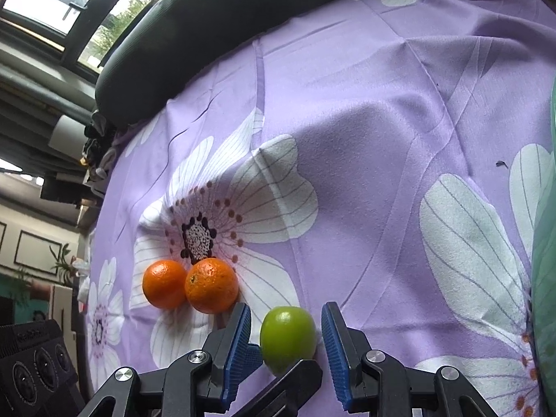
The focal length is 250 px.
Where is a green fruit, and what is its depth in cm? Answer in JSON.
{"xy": [287, 337], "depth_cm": 12.7}
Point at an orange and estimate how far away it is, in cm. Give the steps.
Position in the image: (212, 284)
Edge pixels: (211, 257), (211, 313)
Apparent span = 313 - 257 = 56 px
Real span: about 4.0 cm
Distance = focal length * real span / apparent span = 250 * 4.0 / 56 = 17.9 cm
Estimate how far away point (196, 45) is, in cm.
36.0
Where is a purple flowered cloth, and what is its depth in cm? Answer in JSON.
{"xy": [365, 157], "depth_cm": 14.2}
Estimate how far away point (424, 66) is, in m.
0.141
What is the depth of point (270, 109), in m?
0.213
